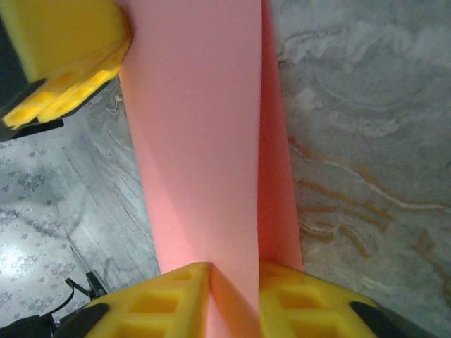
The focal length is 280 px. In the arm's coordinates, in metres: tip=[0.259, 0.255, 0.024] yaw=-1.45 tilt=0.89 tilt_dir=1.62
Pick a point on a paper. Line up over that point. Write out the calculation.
Paper: pixel (190, 72)
Where the gripper would land: (229, 273)
Gap right in the image ~ -0.021 m
Gap up in the image ~ 0.064 m
Image right, in the arm's axes = (cos(yaw), sin(yaw)) = (cos(-1.45), sin(-1.45)) = (0.121, -0.993)
Image up, in the arm's axes = (-sin(yaw), cos(yaw)) = (0.993, 0.121)
Move = gap right * image right + gap up * image up = -0.021 * (0.121, -0.993) + 0.064 * (0.993, 0.121) = (0.061, 0.029) m
New position = tip + move = (0.259, 0.255) + (0.061, 0.029) = (0.320, 0.284) m
Distance to move = sqrt(0.061**2 + 0.029**2) = 0.068 m
Lined up already (within 0.02 m)? 0.068 >= 0.02, so no
